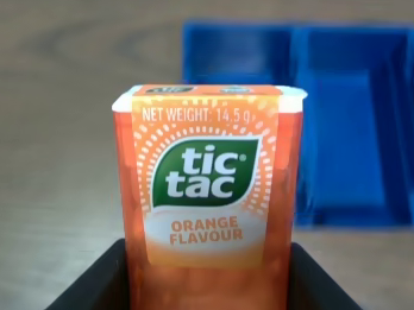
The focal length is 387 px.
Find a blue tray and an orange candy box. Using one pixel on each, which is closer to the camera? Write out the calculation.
Blue tray: pixel (350, 33), depth ≈ 32.9 cm
Orange candy box: pixel (208, 204), depth ≈ 7.9 cm
Comparison: 7.9 < 32.9
Closer: orange candy box
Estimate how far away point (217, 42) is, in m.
0.339
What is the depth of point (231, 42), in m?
0.340
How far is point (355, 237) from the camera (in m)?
0.354
